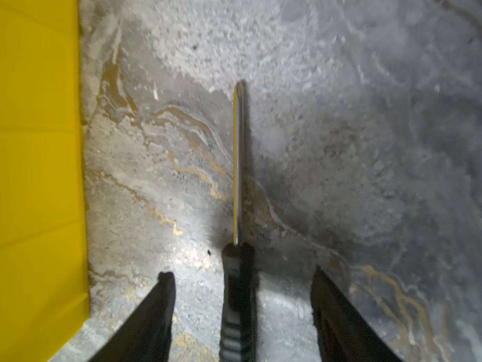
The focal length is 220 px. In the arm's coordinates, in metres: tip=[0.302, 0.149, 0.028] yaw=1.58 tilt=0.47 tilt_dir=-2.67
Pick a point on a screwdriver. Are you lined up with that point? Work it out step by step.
Screwdriver: pixel (239, 253)
Where the gripper would land: (250, 273)
Gap right in the picture ~ -0.005 m
Gap up in the picture ~ 0.009 m
Picture right, in the arm's axes = (cos(yaw), sin(yaw)) = (cos(1.58), sin(1.58)) = (-0.009, 1.000)
Picture up, in the arm's axes = (-sin(yaw), cos(yaw)) = (-1.000, -0.009)
Move = gap right * picture right + gap up * picture up = -0.005 * (-0.009, 1.000) + 0.009 * (-1.000, -0.009) = (-0.009, -0.005) m
Target = tip + move = (0.302, 0.149) + (-0.009, -0.005) = (0.293, 0.144) m
Distance to move = sqrt((-0.009)**2 + (-0.005)**2) = 0.010 m
Lined up (within 0.02 m)? 0.010 < 0.02, so yes
